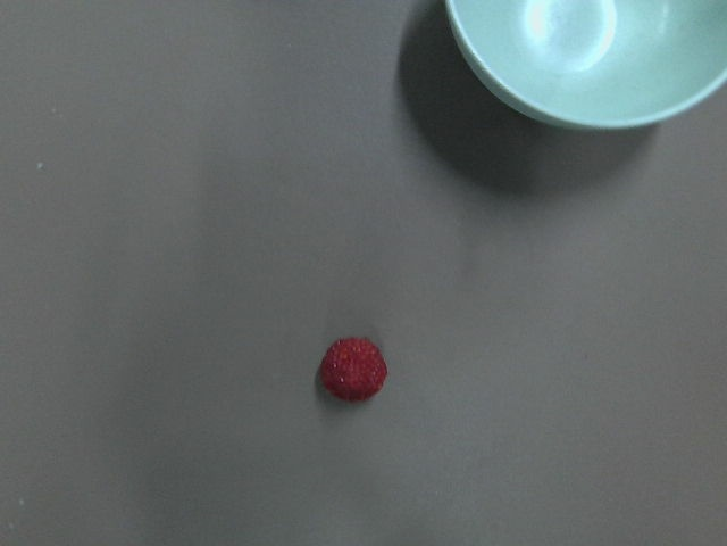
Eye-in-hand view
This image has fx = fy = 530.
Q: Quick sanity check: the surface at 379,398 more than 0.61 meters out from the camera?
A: no
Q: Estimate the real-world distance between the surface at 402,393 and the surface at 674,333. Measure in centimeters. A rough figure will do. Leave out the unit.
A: 14
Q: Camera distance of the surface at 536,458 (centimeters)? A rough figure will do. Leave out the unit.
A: 27
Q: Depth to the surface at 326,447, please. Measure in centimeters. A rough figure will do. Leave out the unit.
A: 27
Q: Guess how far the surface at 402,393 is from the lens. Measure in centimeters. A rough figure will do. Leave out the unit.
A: 27
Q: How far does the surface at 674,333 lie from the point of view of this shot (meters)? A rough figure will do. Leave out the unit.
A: 0.27
